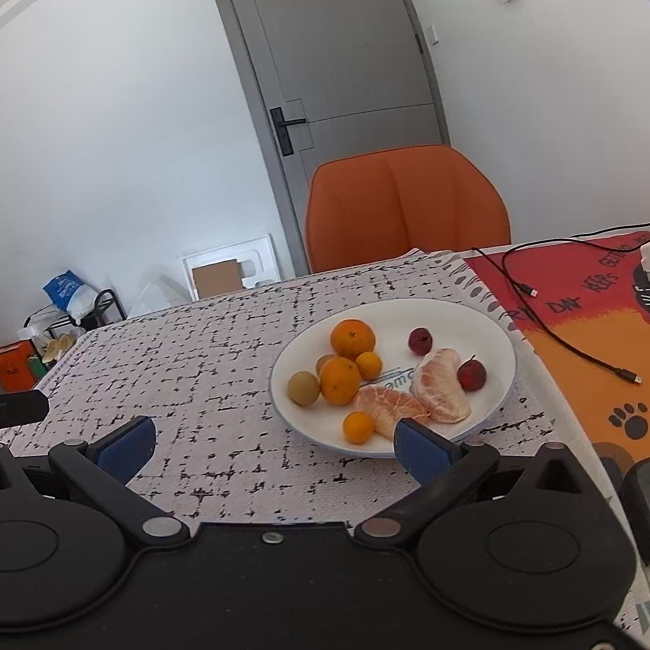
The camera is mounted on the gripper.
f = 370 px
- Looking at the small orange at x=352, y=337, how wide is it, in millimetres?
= 39
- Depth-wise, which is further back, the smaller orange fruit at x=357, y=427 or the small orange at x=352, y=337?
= small orange
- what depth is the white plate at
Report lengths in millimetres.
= 323
